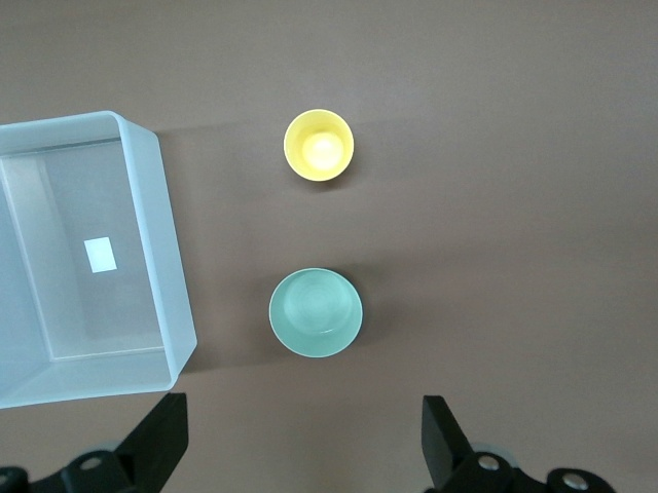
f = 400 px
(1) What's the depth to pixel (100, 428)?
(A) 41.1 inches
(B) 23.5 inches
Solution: B
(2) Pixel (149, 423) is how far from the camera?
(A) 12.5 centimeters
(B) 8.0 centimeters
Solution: A
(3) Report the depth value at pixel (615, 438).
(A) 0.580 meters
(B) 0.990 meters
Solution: A
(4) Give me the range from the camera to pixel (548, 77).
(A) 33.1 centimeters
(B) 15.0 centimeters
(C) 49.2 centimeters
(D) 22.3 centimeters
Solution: C
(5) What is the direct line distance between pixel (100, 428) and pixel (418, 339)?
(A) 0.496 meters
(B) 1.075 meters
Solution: A
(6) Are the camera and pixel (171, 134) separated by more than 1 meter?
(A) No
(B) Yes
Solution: A
